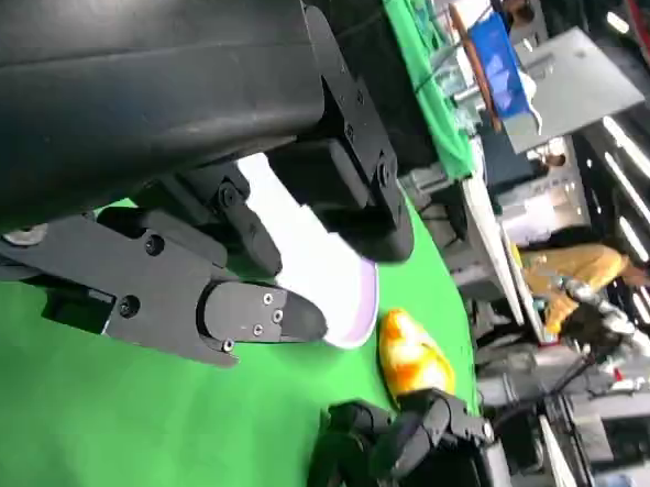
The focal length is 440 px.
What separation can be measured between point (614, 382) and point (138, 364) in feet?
9.55

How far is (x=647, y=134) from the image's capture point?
5.10 metres

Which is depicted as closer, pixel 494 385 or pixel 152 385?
pixel 152 385

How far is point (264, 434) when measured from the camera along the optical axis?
0.23 meters

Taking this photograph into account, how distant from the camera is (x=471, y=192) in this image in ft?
3.97

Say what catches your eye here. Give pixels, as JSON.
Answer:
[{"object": "person", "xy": [573, 296]}]

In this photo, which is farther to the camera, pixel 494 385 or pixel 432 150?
pixel 494 385

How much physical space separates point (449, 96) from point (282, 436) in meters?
0.93

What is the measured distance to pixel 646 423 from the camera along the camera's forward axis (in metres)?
2.65

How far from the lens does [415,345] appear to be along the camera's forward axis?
39.6 centimetres

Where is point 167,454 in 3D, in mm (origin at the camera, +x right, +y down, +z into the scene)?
(-64, 87, 177)

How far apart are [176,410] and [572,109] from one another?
146.7cm

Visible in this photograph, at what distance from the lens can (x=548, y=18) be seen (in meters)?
5.80

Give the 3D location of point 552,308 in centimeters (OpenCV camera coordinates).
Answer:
(142.3, 40.7, 267.0)

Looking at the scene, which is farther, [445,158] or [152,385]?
[445,158]

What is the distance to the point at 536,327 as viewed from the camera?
264.6 cm

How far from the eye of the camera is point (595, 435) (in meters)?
2.78

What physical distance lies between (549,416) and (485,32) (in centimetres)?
267.1
